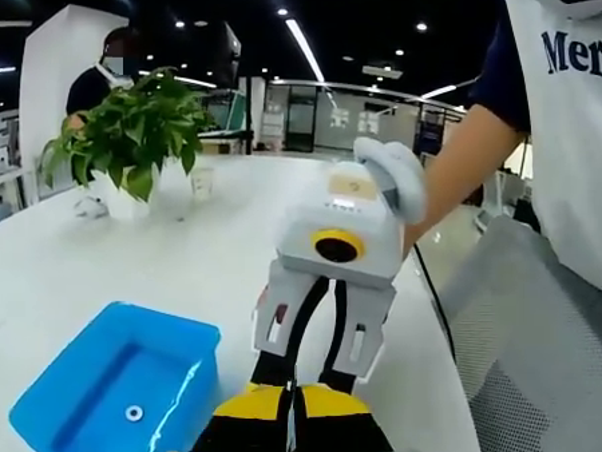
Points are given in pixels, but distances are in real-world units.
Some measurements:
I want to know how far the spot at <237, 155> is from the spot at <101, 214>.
1.171 m
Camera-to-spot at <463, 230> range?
3.139 m
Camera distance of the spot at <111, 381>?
0.187 m
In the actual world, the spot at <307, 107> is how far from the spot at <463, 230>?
4.163 m
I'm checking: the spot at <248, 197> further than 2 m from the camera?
No
